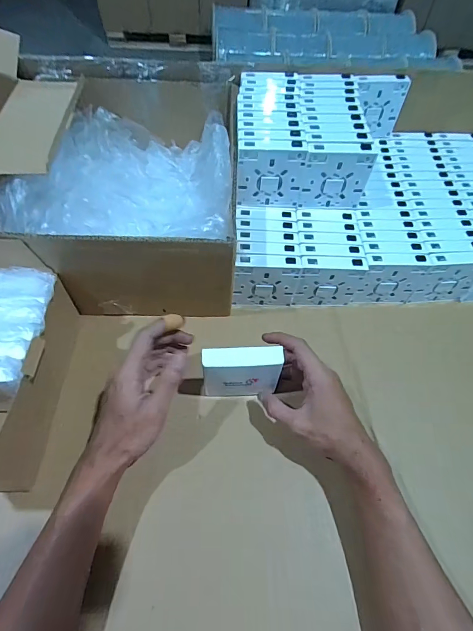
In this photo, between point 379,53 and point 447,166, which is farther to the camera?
point 379,53

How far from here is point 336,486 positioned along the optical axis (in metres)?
0.360

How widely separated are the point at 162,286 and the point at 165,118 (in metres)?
0.310

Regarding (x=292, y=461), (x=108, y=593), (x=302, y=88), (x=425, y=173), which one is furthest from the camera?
(x=425, y=173)

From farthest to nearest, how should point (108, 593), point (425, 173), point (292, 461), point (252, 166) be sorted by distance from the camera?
point (425, 173), point (252, 166), point (292, 461), point (108, 593)

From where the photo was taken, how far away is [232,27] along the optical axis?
2.128m

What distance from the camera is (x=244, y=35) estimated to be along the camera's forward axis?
211.1cm

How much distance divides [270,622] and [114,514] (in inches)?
6.96

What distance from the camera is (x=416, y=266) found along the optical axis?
1.488ft

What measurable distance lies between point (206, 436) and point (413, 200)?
0.444m

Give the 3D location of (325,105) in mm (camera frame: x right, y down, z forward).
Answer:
(122, -289, 478)

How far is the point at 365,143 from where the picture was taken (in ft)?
1.413

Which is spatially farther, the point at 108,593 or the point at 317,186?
the point at 317,186

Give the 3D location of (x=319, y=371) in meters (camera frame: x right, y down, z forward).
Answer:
(0.087, 0.058, 0.362)

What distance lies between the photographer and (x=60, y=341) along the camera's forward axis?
1.468 ft

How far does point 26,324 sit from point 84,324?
11.0 cm

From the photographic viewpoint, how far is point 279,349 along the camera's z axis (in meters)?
0.369

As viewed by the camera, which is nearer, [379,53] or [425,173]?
[425,173]

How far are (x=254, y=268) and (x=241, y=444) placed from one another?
211 millimetres

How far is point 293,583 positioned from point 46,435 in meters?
0.301

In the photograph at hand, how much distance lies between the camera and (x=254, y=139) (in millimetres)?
428

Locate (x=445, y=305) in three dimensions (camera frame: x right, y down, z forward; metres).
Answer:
(0.327, -0.015, 0.543)

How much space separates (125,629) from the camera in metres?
0.305
